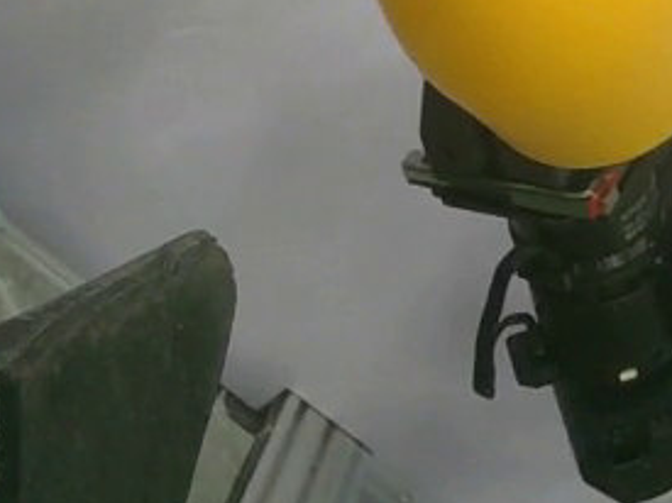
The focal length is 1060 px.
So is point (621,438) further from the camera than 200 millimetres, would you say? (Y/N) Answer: Y.
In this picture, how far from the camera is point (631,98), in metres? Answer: 0.25
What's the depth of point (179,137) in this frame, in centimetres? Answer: 81
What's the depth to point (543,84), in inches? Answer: 9
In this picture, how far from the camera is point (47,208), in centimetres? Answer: 87
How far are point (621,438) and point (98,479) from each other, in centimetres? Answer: 35
